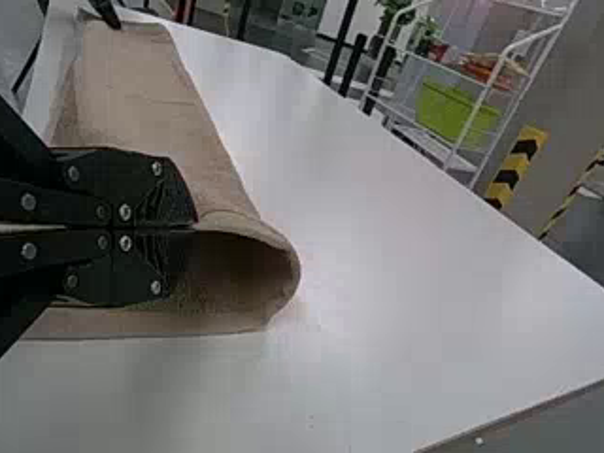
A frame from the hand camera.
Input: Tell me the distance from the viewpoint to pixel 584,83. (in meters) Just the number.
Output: 2.03
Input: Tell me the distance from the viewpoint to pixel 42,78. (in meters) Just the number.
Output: 0.50
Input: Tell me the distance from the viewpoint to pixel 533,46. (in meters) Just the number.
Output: 2.10
